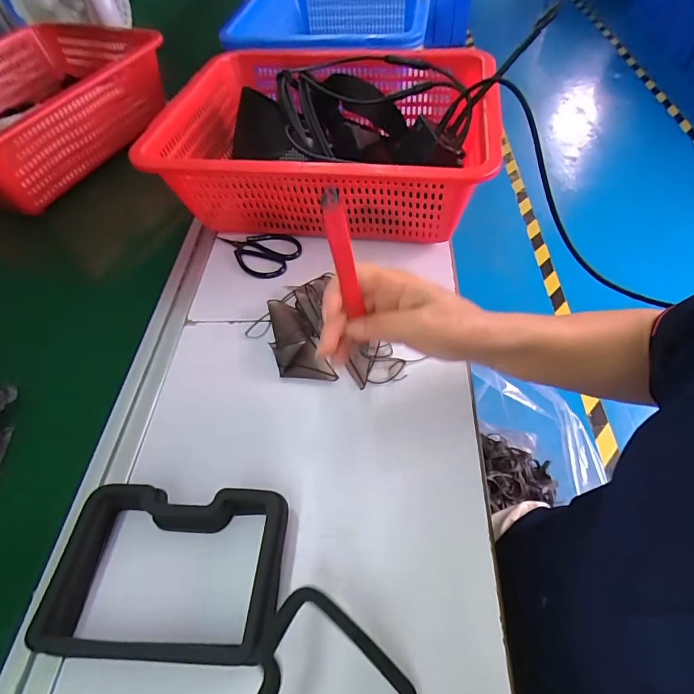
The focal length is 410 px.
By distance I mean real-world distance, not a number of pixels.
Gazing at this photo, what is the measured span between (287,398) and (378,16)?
82.2 cm

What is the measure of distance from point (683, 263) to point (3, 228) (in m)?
2.087

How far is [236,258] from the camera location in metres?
0.515

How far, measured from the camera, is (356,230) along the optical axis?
0.494 meters

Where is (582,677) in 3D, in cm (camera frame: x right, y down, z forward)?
(14.0, 19.6, 23.3)

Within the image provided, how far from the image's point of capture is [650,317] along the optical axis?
33.8cm

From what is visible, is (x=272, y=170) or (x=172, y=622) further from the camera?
(x=272, y=170)

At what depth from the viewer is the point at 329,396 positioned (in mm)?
401

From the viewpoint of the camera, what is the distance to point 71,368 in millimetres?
771

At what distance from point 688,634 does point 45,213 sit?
0.825m

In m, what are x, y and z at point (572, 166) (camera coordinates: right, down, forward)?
(0.994, -0.790, 1.762)

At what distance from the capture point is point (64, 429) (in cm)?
78.2

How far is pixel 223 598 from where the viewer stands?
299mm

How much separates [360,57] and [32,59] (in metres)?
0.710

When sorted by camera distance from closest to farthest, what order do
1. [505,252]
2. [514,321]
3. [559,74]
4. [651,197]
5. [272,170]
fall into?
[514,321]
[272,170]
[505,252]
[651,197]
[559,74]

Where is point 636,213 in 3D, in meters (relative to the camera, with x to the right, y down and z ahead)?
(1.238, -0.569, 1.695)

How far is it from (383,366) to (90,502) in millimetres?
264

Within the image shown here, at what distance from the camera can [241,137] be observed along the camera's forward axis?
0.592 metres

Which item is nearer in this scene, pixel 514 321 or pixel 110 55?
pixel 514 321

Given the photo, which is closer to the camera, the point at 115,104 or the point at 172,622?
the point at 172,622

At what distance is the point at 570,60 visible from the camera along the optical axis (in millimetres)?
2174

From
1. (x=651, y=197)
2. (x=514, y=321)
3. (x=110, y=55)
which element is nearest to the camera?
(x=514, y=321)

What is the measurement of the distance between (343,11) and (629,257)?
4.920 feet
